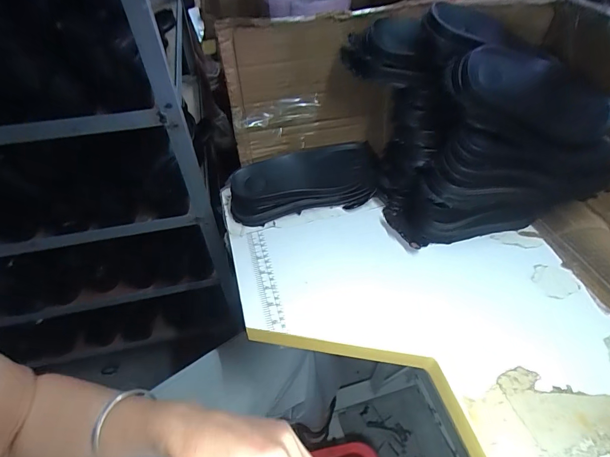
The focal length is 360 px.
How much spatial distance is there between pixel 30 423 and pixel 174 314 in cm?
73.9

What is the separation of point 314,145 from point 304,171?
8.1cm

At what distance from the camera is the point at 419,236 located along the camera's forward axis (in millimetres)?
520

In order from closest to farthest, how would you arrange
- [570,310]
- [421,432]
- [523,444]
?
[523,444]
[570,310]
[421,432]

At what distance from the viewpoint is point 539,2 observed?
51.3 centimetres

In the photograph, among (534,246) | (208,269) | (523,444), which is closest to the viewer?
(523,444)

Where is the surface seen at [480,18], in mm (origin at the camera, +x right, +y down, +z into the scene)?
(248, -297, 501)

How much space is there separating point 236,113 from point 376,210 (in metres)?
0.273

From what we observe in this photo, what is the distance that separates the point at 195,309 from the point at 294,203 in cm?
64.1

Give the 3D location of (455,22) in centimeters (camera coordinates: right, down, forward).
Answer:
(20.4, -28.0, 48.1)

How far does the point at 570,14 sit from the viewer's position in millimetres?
499

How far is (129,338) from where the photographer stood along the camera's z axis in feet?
3.416

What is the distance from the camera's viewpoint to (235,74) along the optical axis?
54.1 centimetres

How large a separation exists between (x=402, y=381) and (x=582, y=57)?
877mm

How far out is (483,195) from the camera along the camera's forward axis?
477mm

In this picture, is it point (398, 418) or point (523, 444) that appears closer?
point (523, 444)

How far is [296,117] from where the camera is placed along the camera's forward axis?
0.590 m

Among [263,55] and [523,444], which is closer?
[523,444]

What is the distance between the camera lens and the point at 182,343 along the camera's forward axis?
1.078 m

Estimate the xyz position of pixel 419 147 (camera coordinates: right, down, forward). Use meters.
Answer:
(0.163, -0.115, 0.505)

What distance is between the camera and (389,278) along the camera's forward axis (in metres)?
0.556

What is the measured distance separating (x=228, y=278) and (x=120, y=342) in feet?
1.291
